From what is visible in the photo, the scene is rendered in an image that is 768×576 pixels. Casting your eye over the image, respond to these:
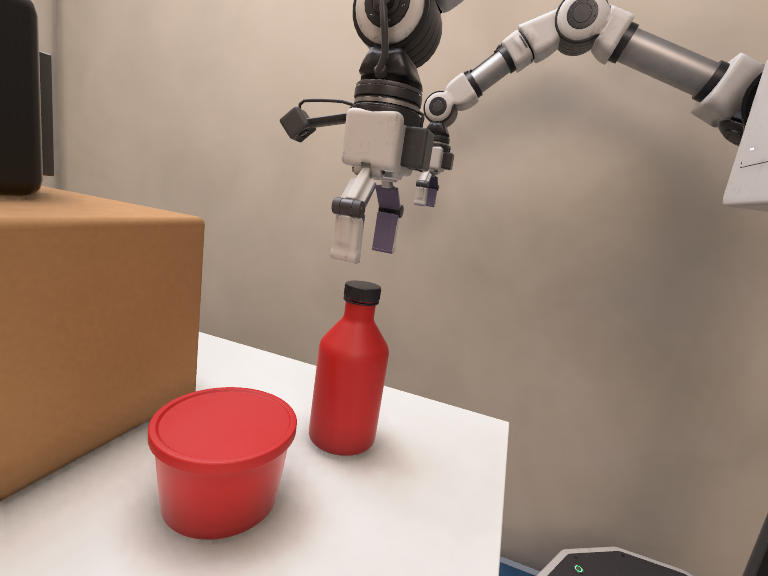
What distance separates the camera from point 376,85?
0.360m

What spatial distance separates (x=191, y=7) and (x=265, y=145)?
0.491m

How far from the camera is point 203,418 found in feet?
1.124

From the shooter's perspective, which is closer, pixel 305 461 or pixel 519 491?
pixel 305 461

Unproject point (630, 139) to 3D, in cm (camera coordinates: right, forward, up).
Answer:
(58.6, 98.6, 35.3)

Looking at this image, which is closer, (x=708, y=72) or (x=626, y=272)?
(x=708, y=72)

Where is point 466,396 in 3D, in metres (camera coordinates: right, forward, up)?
(0.242, 1.218, -0.319)

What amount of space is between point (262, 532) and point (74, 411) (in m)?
0.195

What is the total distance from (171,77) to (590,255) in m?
1.399

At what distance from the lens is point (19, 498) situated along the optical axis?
0.327m

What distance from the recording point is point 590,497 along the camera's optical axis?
1.152m

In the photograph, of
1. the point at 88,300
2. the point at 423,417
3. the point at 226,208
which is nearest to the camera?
the point at 88,300

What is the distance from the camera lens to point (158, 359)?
437mm

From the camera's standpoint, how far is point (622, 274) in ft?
3.404

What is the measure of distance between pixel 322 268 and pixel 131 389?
904 millimetres

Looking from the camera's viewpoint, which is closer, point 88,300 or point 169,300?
point 88,300

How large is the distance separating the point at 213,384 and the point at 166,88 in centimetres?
124.6

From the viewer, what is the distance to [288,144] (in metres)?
1.267

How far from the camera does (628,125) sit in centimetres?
98.3

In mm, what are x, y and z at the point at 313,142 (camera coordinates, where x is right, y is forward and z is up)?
(-211, 1240, 435)

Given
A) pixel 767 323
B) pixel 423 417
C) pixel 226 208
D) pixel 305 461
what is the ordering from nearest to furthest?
pixel 305 461 → pixel 423 417 → pixel 767 323 → pixel 226 208

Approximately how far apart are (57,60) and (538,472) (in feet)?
7.008

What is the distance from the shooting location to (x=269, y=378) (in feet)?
1.916
